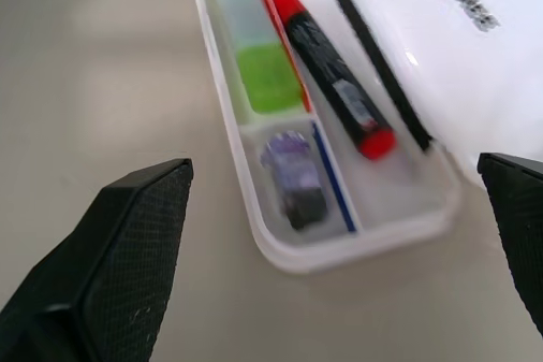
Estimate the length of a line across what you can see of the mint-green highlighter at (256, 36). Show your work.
Physical span ≈ 2.7 cm
Endpoints: (231, 47), (274, 29)
Span in the image = √((274 − 231)² + (47 − 29)²) = 47 px
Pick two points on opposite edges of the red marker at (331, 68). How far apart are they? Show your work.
Physical span ≈ 1.8 cm
Endpoints: (314, 80), (343, 61)
Span in the image = √((343 − 314)² + (80 − 61)²) = 35 px
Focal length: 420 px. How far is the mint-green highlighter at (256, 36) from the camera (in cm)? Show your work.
Distance = focal length × physical span / span in the image = 420 × 2.7 / 47 = 24.1 cm
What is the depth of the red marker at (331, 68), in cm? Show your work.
Distance = focal length × physical span / span in the image = 420 × 1.8 / 35 = 21.6 cm
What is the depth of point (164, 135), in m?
0.202
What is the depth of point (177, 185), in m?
0.091
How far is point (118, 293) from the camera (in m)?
0.063
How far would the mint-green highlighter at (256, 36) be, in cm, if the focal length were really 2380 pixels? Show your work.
Distance = focal length × physical span / span in the image = 2380 × 2.7 / 47 = 136.7 cm
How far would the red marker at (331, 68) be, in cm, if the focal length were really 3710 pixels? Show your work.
Distance = focal length × physical span / span in the image = 3710 × 1.8 / 35 = 190.8 cm
